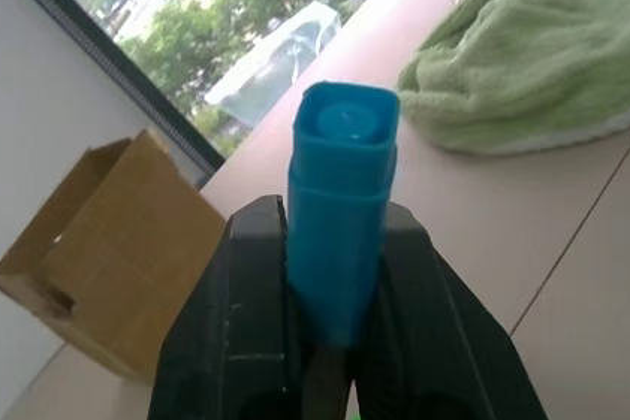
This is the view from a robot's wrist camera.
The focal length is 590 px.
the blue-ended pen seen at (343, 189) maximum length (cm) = 3.0
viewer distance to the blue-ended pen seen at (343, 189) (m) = 0.063
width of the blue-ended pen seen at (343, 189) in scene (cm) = 1.1
